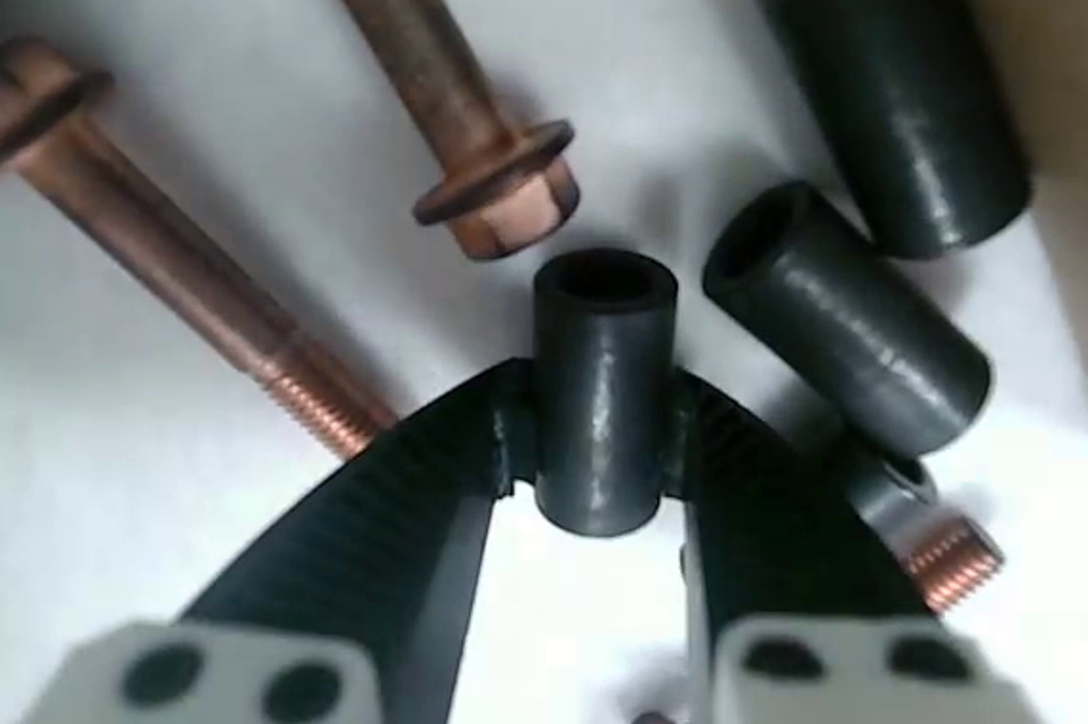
How wide does the hand have to open to take the black sleeve at pixel column 606, row 345 (cm)? 1.7
distance from camera to the black sleeve at pixel column 606, row 345 (cm)? 10.1
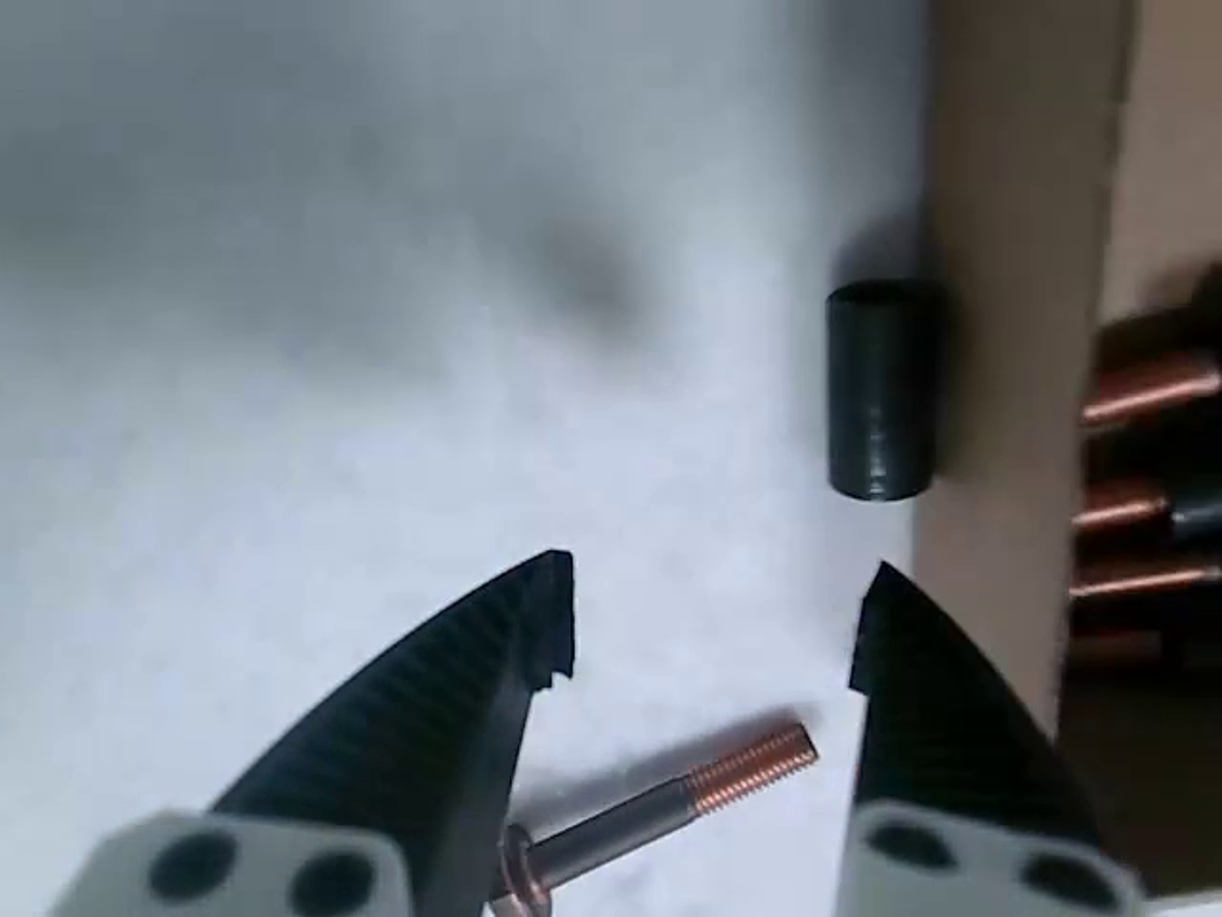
How wide does the hand have to open to take the sleeve at pixel column 879, row 388 (cm)? 1.9
distance from camera to the sleeve at pixel column 879, row 388 (cm)? 14.4
